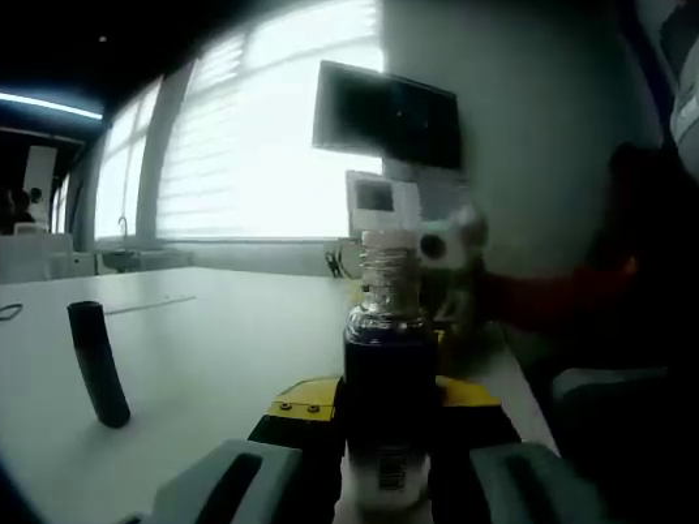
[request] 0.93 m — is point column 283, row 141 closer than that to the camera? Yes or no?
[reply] No
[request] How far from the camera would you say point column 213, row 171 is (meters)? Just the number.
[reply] 1.464
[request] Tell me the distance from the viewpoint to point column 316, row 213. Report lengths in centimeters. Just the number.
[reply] 124.6
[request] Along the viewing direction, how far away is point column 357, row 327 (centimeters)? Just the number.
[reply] 8.5
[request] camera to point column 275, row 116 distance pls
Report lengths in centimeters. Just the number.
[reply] 129.5
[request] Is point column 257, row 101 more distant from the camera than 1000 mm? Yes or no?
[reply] Yes
